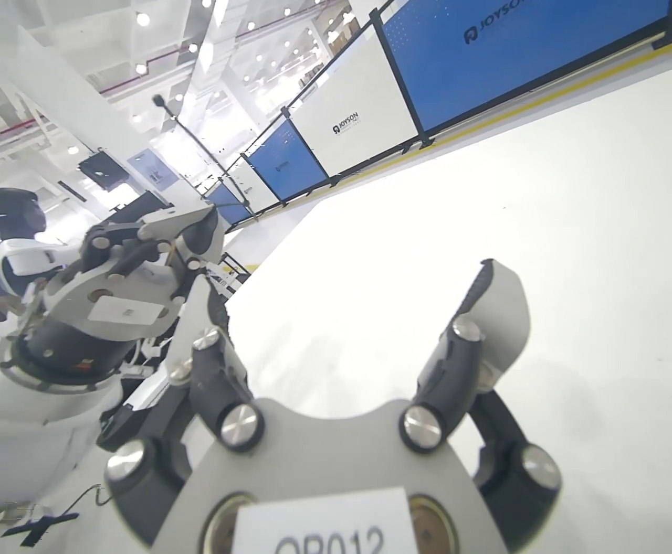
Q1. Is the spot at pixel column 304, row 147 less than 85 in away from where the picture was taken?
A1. no

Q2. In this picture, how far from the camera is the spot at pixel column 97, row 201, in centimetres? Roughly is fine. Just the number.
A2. 505

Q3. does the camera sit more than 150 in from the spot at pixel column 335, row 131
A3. no

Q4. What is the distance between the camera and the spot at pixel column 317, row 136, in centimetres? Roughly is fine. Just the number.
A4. 292

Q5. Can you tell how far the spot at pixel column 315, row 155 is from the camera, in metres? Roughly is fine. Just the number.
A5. 3.17

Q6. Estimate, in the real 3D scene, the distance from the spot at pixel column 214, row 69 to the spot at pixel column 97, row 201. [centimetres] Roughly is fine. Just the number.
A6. 452

